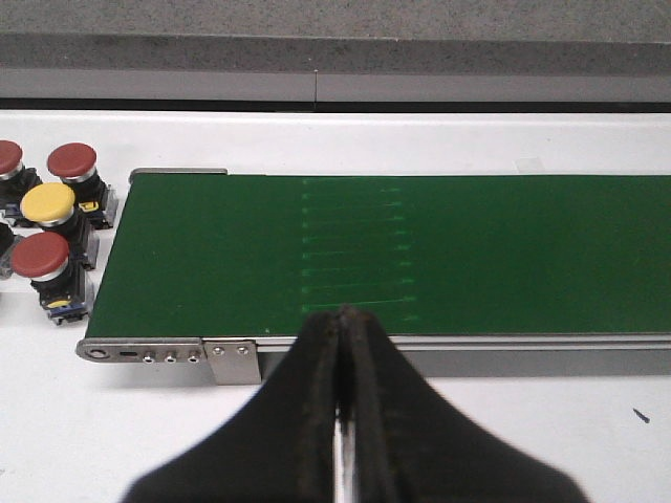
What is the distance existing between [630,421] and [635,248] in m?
0.127

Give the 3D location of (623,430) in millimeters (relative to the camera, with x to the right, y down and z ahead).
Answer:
(207, 146, 374)

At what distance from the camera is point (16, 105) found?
57.1cm

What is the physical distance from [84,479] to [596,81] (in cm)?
60.3

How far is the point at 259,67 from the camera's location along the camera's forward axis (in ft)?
1.751

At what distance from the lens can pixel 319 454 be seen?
6.7 centimetres

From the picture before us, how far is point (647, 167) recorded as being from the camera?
545 millimetres

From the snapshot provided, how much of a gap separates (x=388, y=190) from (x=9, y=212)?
32.7 centimetres

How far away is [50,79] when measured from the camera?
0.543 meters

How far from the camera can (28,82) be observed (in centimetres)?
54.6

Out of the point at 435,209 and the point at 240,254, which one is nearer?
the point at 240,254

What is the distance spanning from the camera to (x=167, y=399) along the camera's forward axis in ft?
1.238

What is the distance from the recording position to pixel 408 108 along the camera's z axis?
591 mm

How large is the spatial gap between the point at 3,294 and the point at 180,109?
0.868 feet

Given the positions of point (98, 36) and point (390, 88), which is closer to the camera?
point (98, 36)

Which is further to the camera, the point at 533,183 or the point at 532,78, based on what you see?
the point at 532,78

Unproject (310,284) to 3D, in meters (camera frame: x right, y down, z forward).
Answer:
(-0.018, 0.040, 0.363)

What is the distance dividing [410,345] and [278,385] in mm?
276

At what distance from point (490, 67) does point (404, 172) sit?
0.143 metres

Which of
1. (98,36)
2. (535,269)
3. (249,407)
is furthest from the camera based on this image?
(98,36)

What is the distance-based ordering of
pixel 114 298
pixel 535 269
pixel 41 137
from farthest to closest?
pixel 41 137, pixel 535 269, pixel 114 298

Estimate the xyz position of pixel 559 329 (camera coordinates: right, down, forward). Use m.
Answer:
(0.149, 0.068, 0.346)

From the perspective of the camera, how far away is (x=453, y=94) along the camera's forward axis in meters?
0.580
